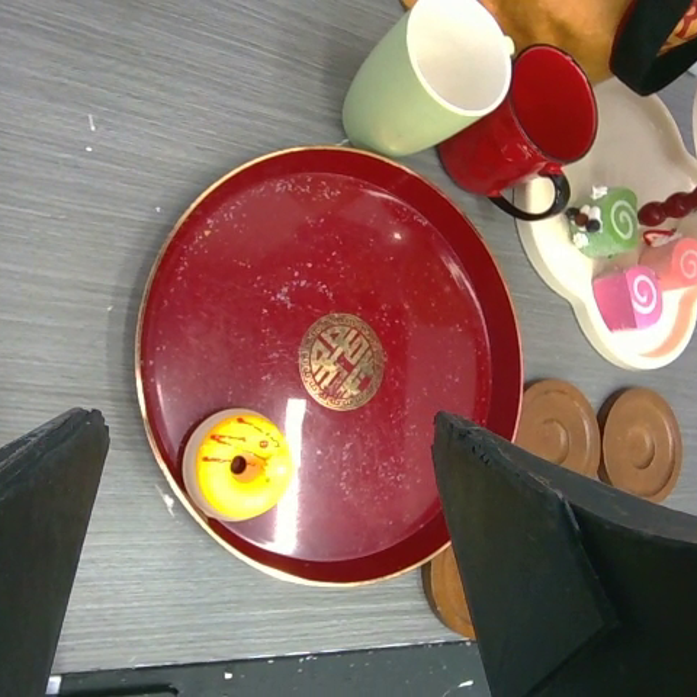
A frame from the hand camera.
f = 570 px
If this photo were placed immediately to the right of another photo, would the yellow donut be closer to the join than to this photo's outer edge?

yes

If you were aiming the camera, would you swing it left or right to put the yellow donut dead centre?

left

